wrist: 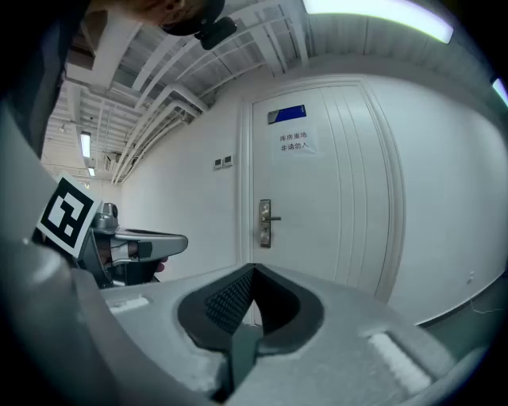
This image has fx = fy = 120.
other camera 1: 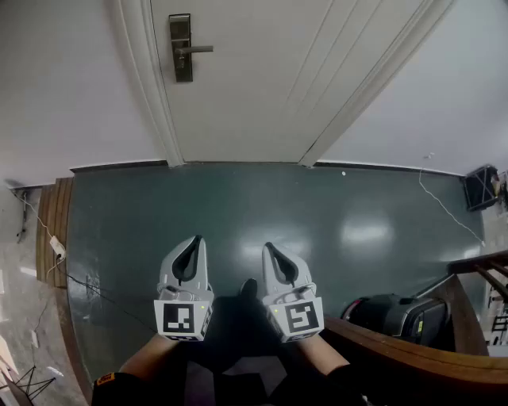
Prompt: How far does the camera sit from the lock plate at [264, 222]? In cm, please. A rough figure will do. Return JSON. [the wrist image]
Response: {"result_cm": 79}

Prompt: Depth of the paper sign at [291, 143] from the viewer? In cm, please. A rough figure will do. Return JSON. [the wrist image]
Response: {"result_cm": 73}

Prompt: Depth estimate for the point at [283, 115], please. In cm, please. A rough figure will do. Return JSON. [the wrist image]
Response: {"result_cm": 75}

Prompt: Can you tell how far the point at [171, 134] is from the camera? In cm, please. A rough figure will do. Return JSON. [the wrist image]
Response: {"result_cm": 142}

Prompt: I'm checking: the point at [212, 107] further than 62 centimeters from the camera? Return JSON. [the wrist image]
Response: {"result": true}

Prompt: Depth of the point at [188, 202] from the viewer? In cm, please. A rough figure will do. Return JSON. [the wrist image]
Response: {"result_cm": 113}

